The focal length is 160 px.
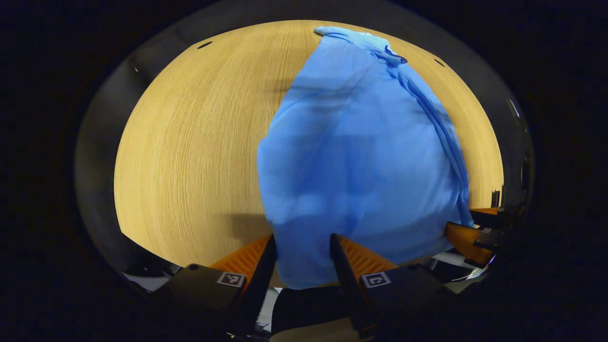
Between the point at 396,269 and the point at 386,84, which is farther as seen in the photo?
the point at 386,84

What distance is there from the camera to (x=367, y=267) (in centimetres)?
8.2

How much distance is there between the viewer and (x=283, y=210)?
14.7 centimetres

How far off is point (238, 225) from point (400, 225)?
0.19m

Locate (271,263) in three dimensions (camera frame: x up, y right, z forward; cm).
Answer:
(-9.5, -3.0, 11.7)

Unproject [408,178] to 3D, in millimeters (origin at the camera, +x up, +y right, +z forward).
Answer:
(-6, 126, 153)

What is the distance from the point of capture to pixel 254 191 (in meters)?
0.15

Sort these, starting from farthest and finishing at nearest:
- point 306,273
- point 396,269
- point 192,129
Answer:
point 192,129
point 306,273
point 396,269

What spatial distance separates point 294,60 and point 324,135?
170 mm

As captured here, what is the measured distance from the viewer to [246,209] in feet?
0.49

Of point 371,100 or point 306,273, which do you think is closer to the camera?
point 306,273

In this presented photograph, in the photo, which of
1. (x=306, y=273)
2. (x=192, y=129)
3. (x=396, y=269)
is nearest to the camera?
(x=396, y=269)

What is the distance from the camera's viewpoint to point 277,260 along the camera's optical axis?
137 mm

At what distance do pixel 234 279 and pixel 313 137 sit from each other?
6.20 inches

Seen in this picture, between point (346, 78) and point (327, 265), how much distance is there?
273mm

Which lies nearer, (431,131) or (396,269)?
(396,269)

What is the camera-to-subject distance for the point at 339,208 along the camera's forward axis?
5.83 inches

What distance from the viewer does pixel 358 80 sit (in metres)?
0.17

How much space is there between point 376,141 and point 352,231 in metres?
0.12

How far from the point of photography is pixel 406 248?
0.14 meters

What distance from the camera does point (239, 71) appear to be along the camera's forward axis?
179 mm

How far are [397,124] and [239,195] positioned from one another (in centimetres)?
21.6

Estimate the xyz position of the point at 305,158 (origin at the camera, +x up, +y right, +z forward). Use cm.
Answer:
(1.8, 0.1, 15.3)
